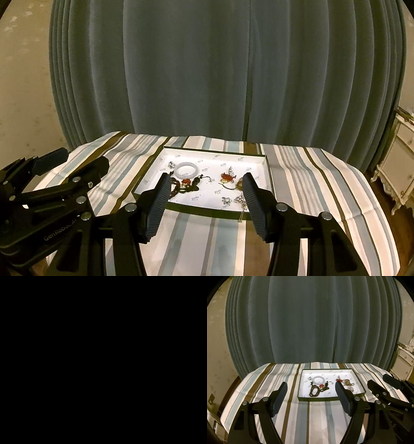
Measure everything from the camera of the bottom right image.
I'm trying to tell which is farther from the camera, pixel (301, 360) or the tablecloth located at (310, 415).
pixel (301, 360)

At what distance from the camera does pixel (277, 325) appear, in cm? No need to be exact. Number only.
66

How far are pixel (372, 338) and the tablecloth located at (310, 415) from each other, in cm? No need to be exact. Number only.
106

